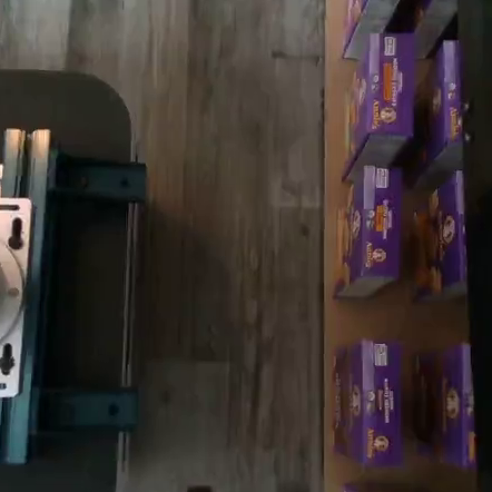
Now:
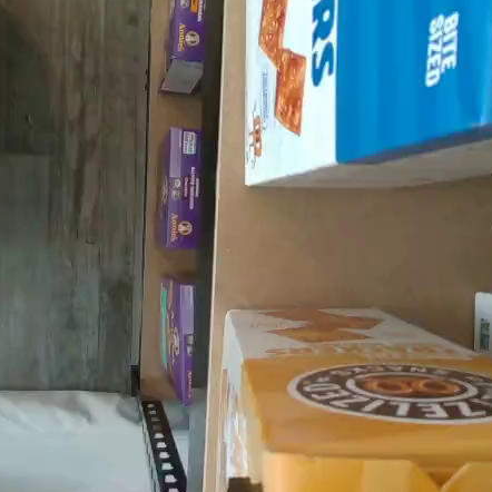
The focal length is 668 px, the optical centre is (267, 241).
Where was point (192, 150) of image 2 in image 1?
[383, 362]
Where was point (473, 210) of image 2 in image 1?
out of view
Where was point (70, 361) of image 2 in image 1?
out of view
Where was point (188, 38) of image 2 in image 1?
[375, 255]
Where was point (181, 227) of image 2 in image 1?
[378, 442]
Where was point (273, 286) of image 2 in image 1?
out of view
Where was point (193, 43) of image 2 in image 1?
[379, 259]
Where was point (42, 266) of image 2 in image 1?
[223, 473]
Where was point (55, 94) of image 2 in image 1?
[234, 302]
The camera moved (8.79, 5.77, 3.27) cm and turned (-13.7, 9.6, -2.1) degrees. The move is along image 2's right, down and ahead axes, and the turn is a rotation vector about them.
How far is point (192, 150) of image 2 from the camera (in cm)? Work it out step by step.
In image 1: (383, 362)
Lens distortion: small
With the camera's turn undone = (383, 362) rotated by (13.7, -9.6, 2.1) degrees = (267, 202)
Disparity in x = 267 - 192 = 75 px
Pixels from centre = 267 - 267 = 0 px
Depth = (focal length * move right - pixels from centre * move ahead) / disparity = (668 * 8.79 - 0 * 3.27) / 75 = (5871.72 - 0) / 75 = 5871.72 / 75 = 78.3 cm
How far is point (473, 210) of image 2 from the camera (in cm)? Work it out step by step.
In image 1: out of view, so can't triangulate
Depth by eye ~ 35.0 cm
